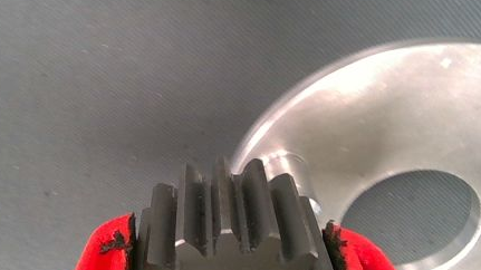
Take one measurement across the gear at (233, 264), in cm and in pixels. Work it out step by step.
Physical size ≈ 3.7 cm
Opposite edges: (136, 264), (330, 264)
Size in pixels = 330 − 136 = 194 px
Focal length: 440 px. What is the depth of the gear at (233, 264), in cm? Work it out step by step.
Distance = focal length × physical size / size in pixels = 440 × 3.7 / 194 = 8.4 cm
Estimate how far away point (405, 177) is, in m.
0.160
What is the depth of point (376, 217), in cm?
16.8
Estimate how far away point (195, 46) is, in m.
0.141
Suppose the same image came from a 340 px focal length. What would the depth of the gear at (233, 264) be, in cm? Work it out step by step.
Distance = focal length × physical size / size in pixels = 340 × 3.7 / 194 = 6.5 cm
